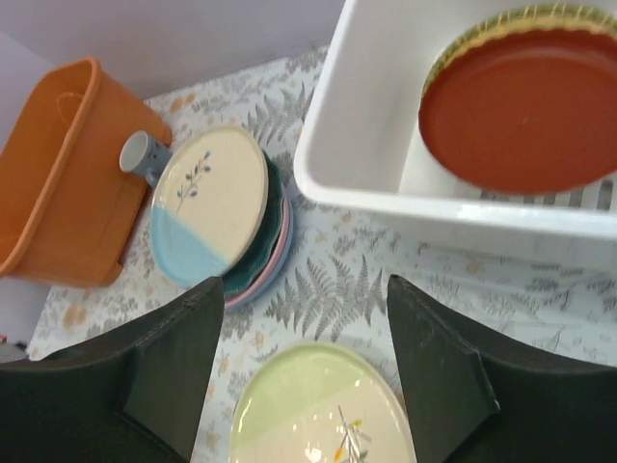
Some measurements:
lens-to-point (174, 434) distance:
9.5 centimeters
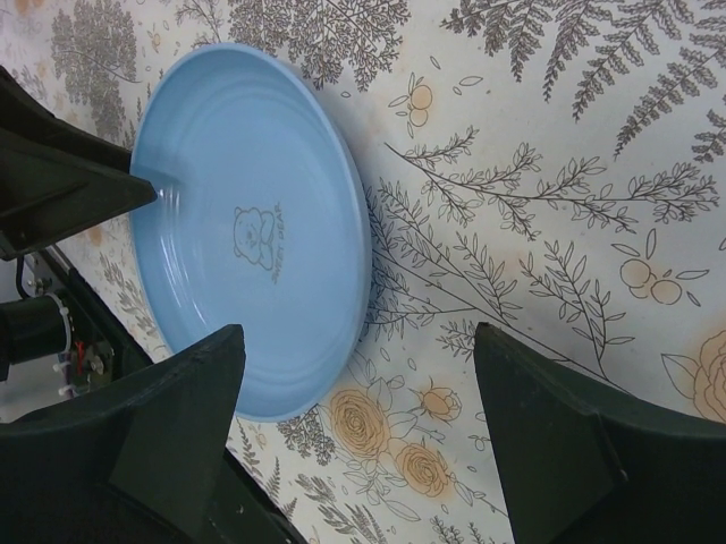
lens-to-point (410, 300) distance:
20.4 centimeters
